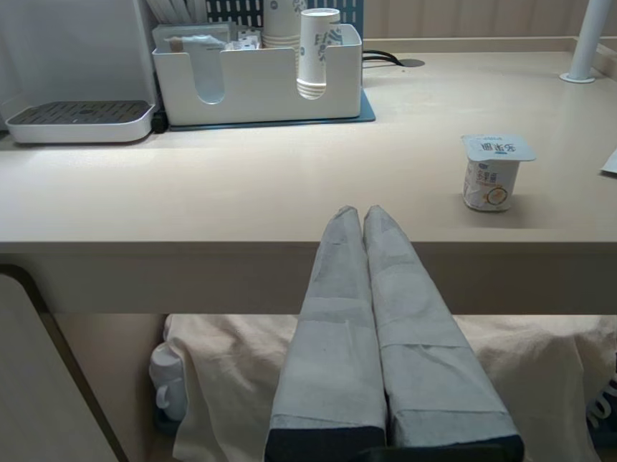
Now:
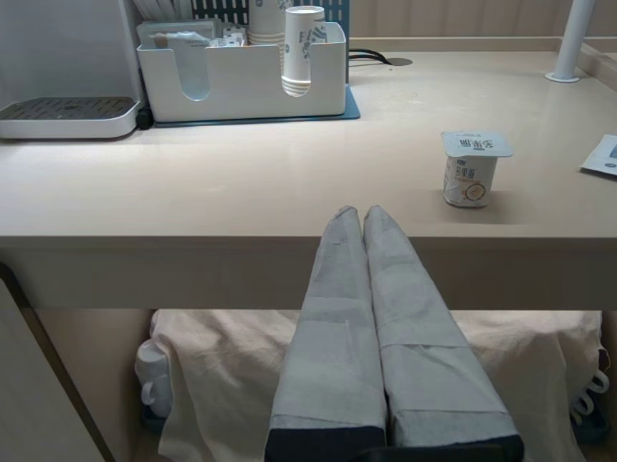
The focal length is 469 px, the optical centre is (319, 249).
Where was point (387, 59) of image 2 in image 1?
[399, 61]
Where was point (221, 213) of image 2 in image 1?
[241, 218]
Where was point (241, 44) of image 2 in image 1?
[256, 47]
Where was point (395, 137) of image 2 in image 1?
[412, 140]
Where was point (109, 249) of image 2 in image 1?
[129, 255]
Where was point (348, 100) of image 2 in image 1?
[363, 102]
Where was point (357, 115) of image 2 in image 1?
[372, 118]
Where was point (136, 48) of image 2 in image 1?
[151, 52]
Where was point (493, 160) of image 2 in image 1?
[515, 163]
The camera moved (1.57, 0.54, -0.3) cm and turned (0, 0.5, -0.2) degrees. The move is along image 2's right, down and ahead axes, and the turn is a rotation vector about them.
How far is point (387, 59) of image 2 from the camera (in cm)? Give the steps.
Match in image 1: (399, 61)
Lens distortion: small
Corrected for the turn = (399, 61) rotated by (0, -0.5, 0.2) degrees = (395, 62)
Parallax in x = 395 − 387 = 8 px, too small to triangulate
Estimated depth ≈ 93.1 cm
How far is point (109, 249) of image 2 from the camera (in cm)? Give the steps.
Match in image 1: (129, 255)
Lens distortion: small
Corrected for the turn = (129, 255) rotated by (0, -0.5, 0.2) degrees = (124, 254)
Parallax in x = 124 − 109 = 15 px
Pixels from centre = 124 − 319 = -195 px
Depth = (focal length × move right − pixels from centre × move ahead) / parallax = (469 × 1.57 − (-195) × (-0.3)) / 15 = (736.33 − 58.5) / 15 = 677.83 / 15 = 45.2 cm
